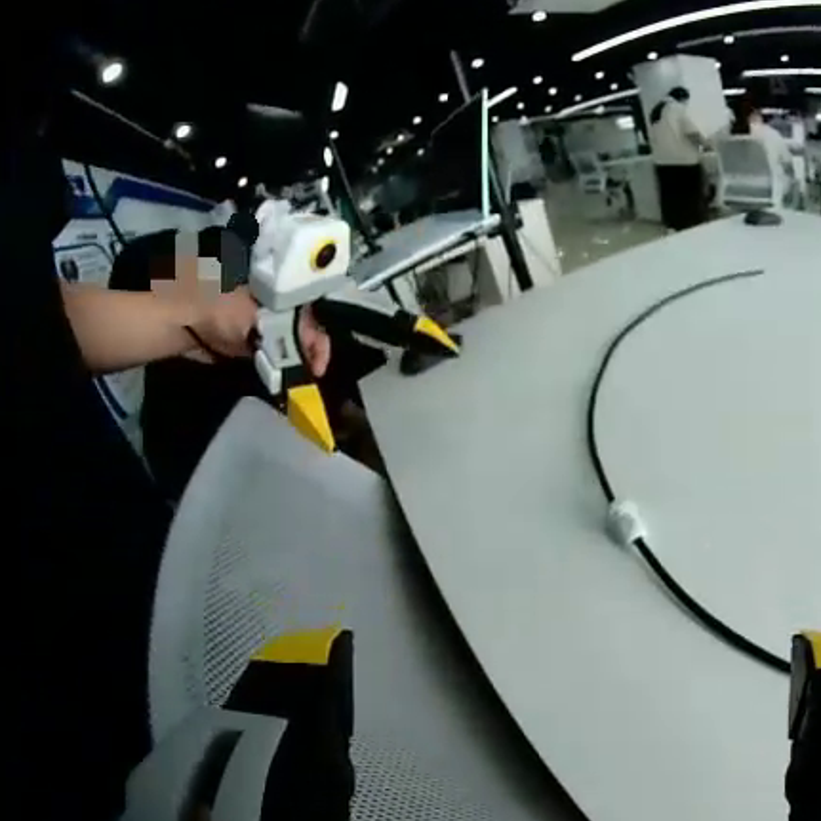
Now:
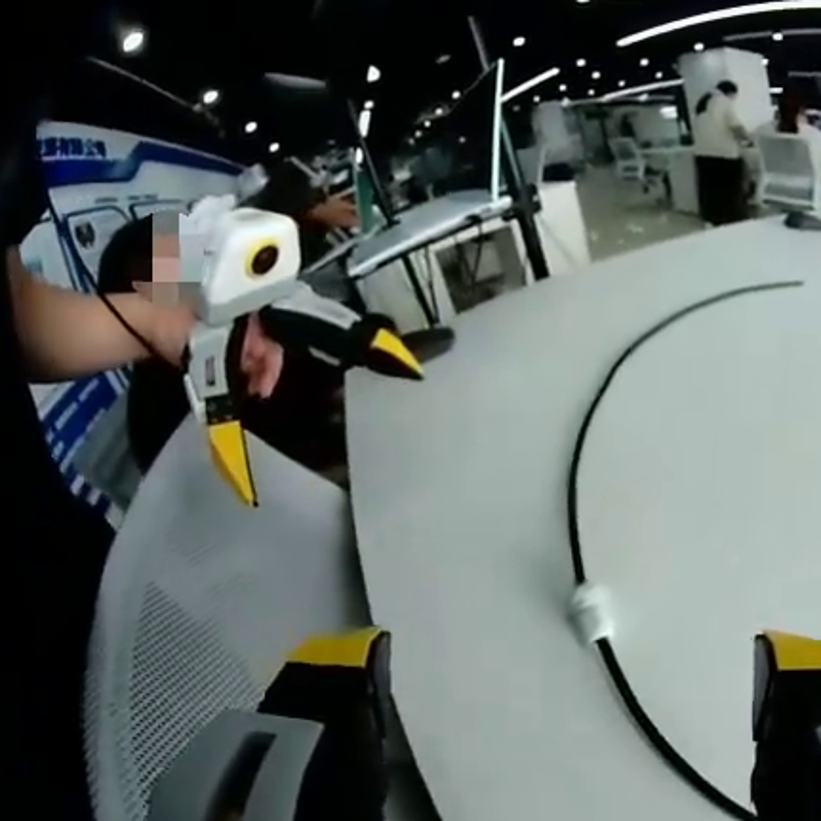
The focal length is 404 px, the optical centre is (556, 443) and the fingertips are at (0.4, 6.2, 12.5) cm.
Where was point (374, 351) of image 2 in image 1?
[417, 334]
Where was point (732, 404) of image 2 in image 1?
[714, 368]
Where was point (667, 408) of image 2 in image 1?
[661, 375]
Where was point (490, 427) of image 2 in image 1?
[511, 403]
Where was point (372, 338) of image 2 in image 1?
[414, 323]
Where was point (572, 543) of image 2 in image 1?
[599, 478]
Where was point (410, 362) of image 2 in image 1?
[448, 343]
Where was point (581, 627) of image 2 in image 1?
[619, 533]
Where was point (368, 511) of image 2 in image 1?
[409, 480]
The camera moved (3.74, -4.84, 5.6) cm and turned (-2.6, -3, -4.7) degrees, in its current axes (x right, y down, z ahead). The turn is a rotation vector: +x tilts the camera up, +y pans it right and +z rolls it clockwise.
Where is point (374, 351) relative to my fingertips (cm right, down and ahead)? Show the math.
In image 1: (417, 334)
Lens distortion: too large to triangulate
Estimated depth ≈ 26.9 cm
Right of the camera ≈ -13.4 cm
Down from the camera ≈ -6.7 cm
Offset = (right, down, depth) − fingertips = (-13.4, -6.7, 26.9) − (0.4, 6.2, 12.5) = (-13.8, -12.9, 14.4) cm
Between the fingers? no
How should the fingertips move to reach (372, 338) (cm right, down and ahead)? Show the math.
In image 1: (414, 323)
Lens distortion: too large to triangulate
Estimated depth ≈ 26.7 cm
Right of the camera ≈ -13.5 cm
Down from the camera ≈ -7.7 cm
Offset = (right, down, depth) − fingertips = (-13.5, -7.7, 26.7) − (0.4, 6.2, 12.5) = (-13.9, -13.9, 14.2) cm
Between the fingers? no
